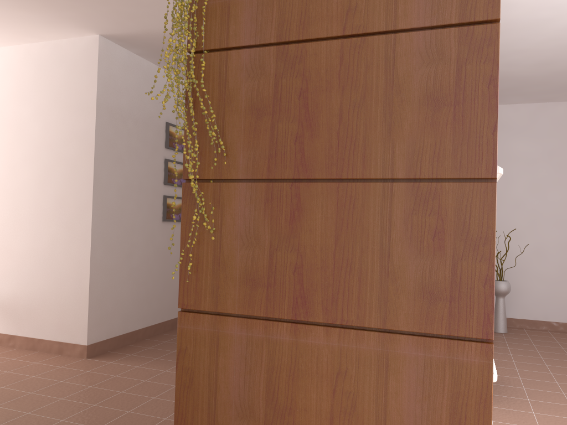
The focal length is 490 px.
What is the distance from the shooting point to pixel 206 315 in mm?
1483

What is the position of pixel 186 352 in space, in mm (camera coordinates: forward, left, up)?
(1503, 297, -428)

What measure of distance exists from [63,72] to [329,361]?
3530 millimetres

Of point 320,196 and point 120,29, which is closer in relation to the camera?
point 320,196

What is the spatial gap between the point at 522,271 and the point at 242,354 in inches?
192

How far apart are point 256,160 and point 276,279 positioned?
1.16 feet

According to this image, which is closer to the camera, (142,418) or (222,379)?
(222,379)

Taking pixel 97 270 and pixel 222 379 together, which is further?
pixel 97 270

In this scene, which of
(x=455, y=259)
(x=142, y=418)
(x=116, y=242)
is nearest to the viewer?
(x=455, y=259)

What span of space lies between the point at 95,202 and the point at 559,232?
4718 millimetres

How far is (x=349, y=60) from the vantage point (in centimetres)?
136

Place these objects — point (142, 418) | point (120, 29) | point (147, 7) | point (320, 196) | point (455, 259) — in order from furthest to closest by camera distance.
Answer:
point (120, 29) > point (147, 7) > point (142, 418) > point (320, 196) > point (455, 259)

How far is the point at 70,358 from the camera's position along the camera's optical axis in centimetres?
373

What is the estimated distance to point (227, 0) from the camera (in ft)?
4.90

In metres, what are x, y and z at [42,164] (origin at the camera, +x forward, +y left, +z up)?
(3.96, 1.94, 0.39)

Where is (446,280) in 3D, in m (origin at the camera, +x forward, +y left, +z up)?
(1.25, -0.42, -0.17)

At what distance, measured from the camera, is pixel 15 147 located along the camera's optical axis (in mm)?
4064

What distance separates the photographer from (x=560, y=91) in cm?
496

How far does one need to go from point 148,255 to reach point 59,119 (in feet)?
4.52

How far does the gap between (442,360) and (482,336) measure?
4.6 inches

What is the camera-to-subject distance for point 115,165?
13.2 ft

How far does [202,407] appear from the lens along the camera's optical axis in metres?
1.48

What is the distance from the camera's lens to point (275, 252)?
1.41 m
